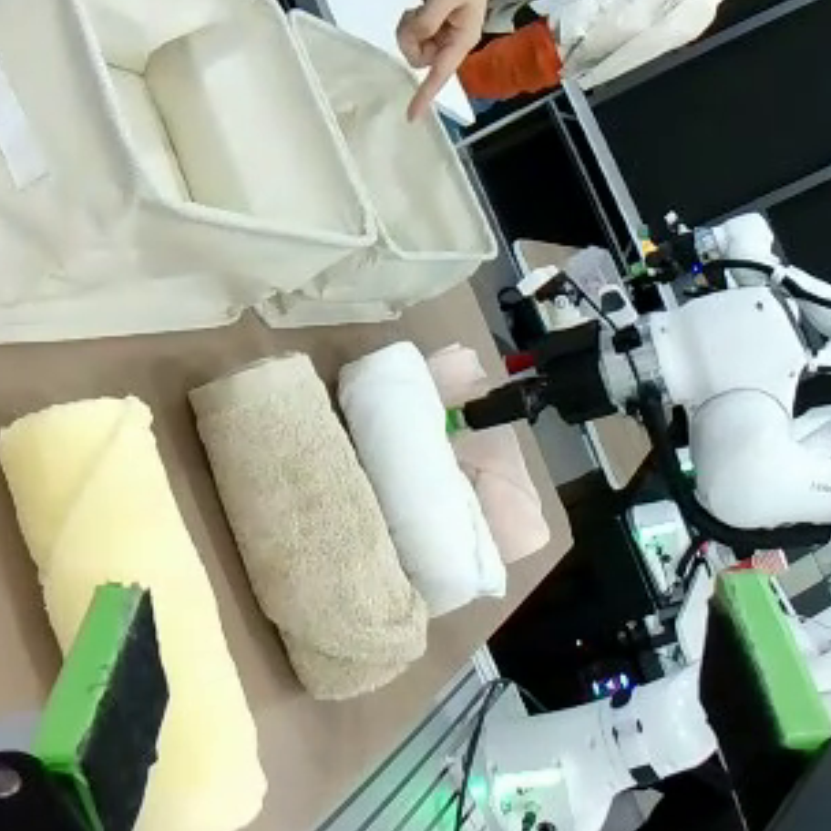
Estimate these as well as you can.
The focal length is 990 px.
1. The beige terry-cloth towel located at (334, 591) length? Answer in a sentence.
At full length, the beige terry-cloth towel located at (334, 591) measures close to 8.0 inches.
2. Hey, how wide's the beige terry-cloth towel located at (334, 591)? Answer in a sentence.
The width across the beige terry-cloth towel located at (334, 591) works out to 3.4 inches.
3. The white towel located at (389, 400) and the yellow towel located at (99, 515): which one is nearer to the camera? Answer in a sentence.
Of the yellow towel located at (99, 515) and the white towel located at (389, 400), the one nearer the lens is the yellow towel.
